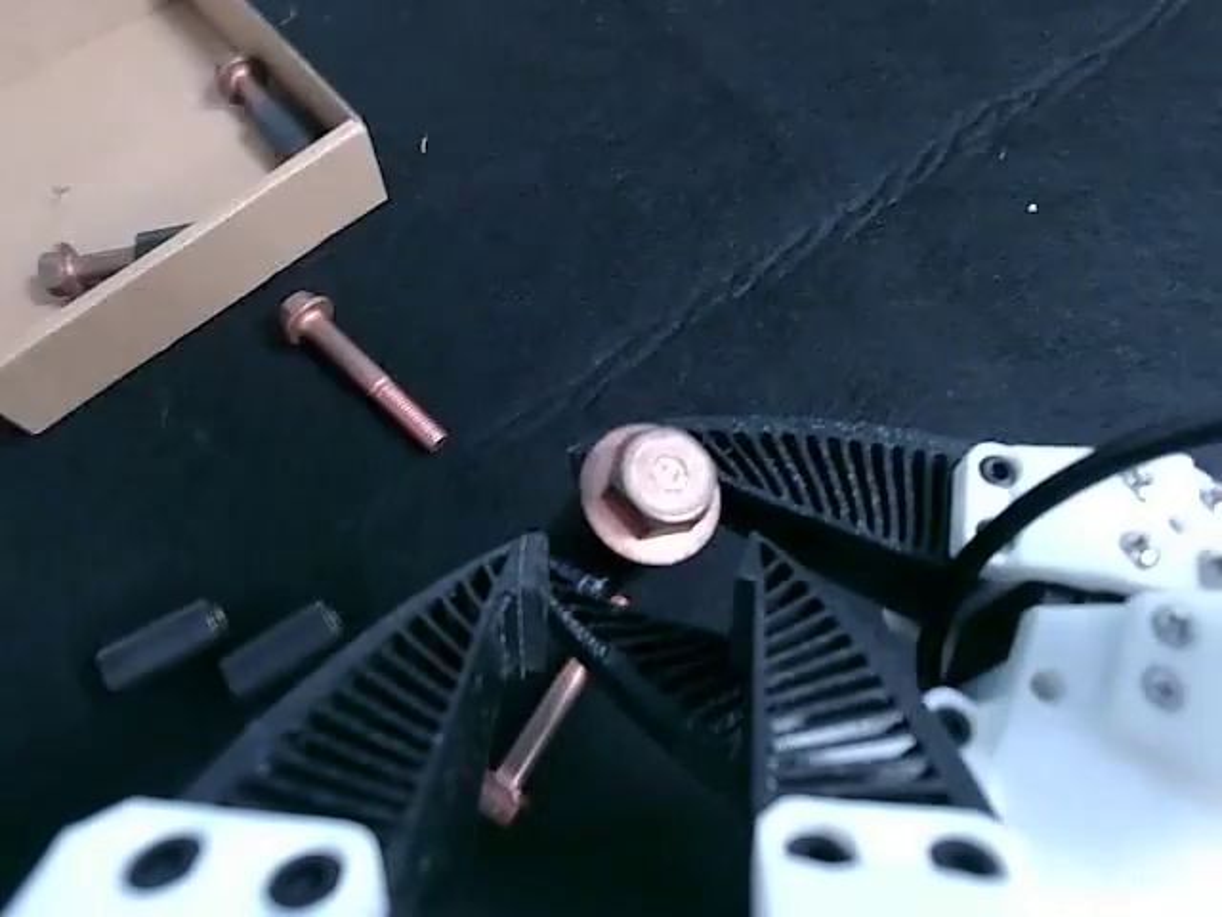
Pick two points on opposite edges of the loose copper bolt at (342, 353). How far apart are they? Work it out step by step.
Physical size ≈ 7.5 cm
Endpoints: (287, 298), (437, 448)
Size in pixels = sqrt((437 - 287)^2 + (448 - 298)^2) = 212 px
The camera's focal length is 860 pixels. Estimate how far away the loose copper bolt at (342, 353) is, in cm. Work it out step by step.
Distance from the camera = focal length * physical size / size in pixels = 860 * 7.5 / 212 = 30.4 cm
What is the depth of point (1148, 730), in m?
0.107
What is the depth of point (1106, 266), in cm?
33.4
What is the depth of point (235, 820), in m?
0.074
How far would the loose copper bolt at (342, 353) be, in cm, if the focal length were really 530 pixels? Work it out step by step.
Distance from the camera = focal length * physical size / size in pixels = 530 * 7.5 / 212 = 18.8 cm
